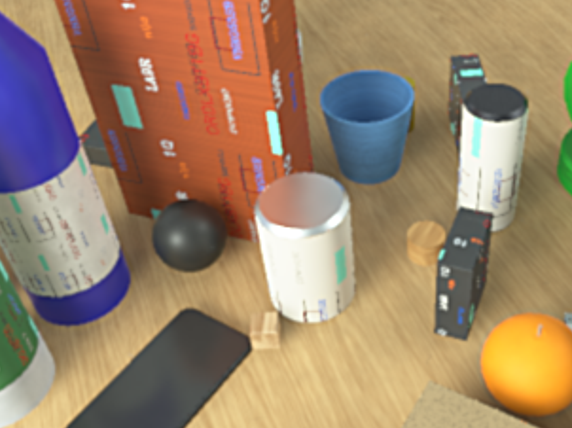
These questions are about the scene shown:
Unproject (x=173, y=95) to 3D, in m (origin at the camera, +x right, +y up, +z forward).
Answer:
(-0.092, 0.097, 0.641)

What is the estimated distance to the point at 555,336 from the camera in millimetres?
533

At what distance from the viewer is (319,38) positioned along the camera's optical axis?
984 mm

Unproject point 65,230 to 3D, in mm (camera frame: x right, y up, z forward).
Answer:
(-171, -13, 612)

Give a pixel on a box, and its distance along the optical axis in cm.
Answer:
[463,273], 56.7 cm

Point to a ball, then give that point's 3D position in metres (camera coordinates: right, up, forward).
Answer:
(190, 235), at (-0.081, -0.019, 0.666)

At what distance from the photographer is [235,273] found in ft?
2.311

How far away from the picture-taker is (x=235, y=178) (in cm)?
68.0

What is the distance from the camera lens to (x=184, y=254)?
0.669 metres

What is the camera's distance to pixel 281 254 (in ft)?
1.962

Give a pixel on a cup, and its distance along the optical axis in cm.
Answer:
(368, 142), 72.4 cm

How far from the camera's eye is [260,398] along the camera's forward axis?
60.4 centimetres

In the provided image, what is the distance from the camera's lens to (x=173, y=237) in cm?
66.7

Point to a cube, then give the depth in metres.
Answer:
(266, 330), 0.625 metres
